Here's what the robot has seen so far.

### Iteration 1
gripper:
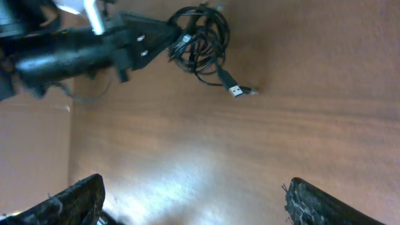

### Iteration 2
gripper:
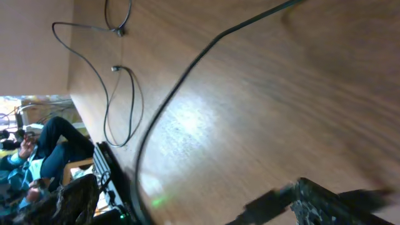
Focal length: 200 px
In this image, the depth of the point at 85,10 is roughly 53.7 cm.
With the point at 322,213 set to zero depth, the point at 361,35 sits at 6.7 cm.
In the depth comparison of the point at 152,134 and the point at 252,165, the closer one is the point at 252,165.
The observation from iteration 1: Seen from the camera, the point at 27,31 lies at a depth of 20.8 cm.
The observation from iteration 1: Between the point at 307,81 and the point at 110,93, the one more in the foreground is the point at 307,81.
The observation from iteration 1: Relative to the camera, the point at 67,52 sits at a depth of 22.5 cm.
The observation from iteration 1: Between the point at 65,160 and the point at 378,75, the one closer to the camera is the point at 378,75.
